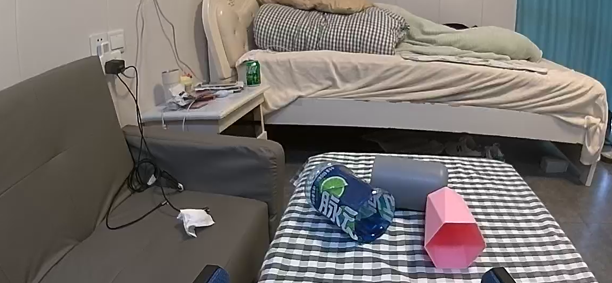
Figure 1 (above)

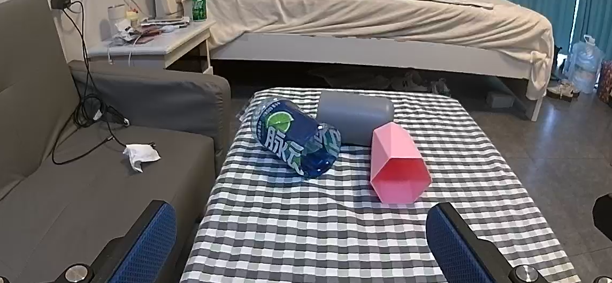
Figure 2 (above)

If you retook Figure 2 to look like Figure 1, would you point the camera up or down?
Up.
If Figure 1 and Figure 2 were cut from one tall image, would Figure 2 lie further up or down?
Down.
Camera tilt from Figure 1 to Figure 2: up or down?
Down.
